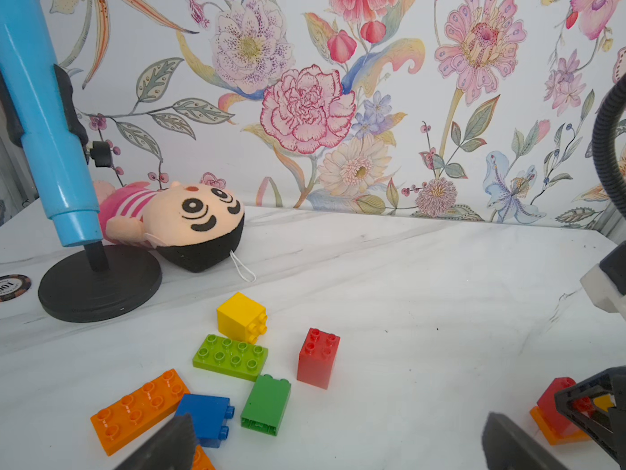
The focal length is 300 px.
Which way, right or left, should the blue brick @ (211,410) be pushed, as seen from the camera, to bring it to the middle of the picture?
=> right
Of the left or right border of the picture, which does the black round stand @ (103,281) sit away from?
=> right
